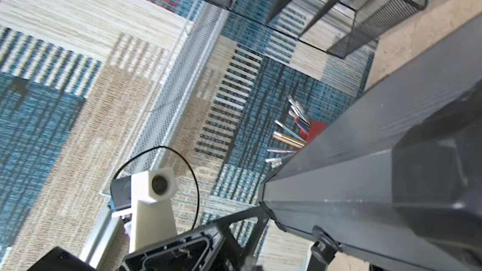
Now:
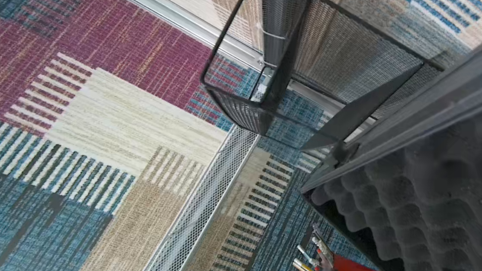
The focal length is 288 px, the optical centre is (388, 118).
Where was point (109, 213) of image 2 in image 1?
[81, 96]
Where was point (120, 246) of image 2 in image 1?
[100, 127]
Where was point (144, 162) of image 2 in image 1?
[108, 48]
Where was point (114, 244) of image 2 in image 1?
[93, 125]
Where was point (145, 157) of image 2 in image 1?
[108, 43]
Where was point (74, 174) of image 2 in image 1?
[34, 58]
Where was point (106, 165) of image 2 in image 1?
[68, 50]
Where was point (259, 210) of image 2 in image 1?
[233, 94]
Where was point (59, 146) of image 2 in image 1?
[10, 30]
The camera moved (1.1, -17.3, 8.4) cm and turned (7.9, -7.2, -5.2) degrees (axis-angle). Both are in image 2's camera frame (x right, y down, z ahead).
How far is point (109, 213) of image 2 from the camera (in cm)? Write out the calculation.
In image 1: (81, 96)
Lens distortion: small, but non-square pixels can throw off triangulation
Depth by eye ≈ 53.5 cm
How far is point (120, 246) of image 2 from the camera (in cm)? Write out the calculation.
In image 1: (100, 127)
Lens distortion: small, but non-square pixels can throw off triangulation
Depth by eye ≈ 53.6 cm
